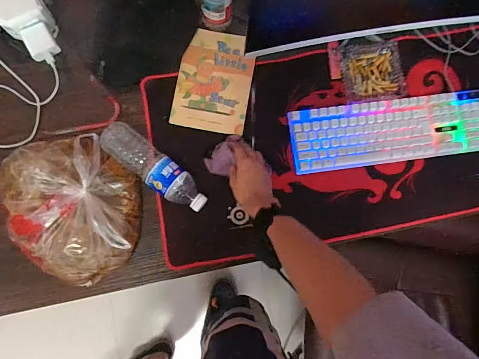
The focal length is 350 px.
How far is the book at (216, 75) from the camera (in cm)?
71.4
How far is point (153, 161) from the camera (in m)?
0.63
